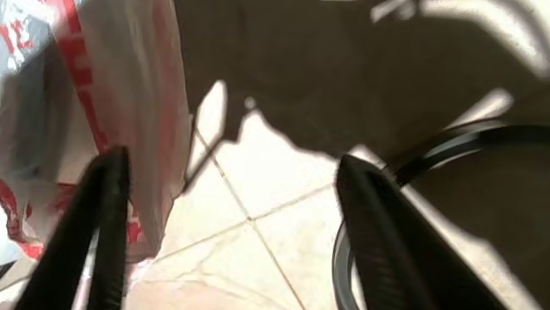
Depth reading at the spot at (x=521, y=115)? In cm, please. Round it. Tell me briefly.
I'd estimate 42 cm.
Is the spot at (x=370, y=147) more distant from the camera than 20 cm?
Yes
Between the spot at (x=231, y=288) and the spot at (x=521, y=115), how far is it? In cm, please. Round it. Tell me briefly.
Roughly 27 cm in a straight line.
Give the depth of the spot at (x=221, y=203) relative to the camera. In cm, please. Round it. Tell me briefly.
Somewhere near 45 cm.
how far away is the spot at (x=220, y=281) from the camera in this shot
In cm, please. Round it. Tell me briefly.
Roughly 48 cm.
